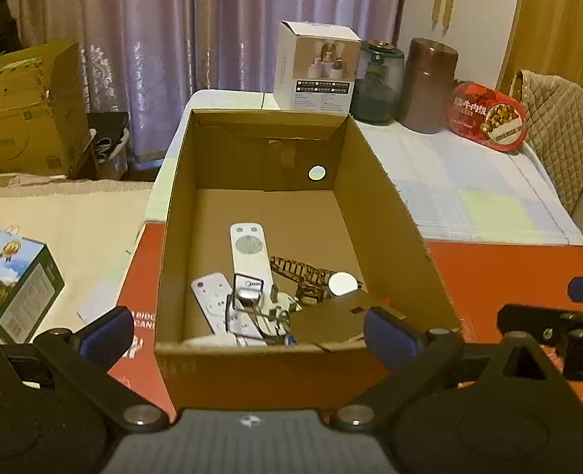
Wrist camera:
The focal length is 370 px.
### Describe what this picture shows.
An open brown box holding white remotes, eyeglasses and other small items sits on a table between black gripper fingers, with a small box and jars behind it.

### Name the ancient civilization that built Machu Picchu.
The Inca

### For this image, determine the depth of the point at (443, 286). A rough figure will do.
26 cm

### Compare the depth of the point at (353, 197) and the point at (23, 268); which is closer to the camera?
the point at (353, 197)

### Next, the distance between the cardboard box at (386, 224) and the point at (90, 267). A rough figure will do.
65 cm

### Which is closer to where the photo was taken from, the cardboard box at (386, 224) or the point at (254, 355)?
the point at (254, 355)

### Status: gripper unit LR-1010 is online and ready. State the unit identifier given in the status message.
LR-1010

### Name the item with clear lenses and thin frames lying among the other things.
A pair of eyeglasses

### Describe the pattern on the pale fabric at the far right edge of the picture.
A quilted diamond pattern

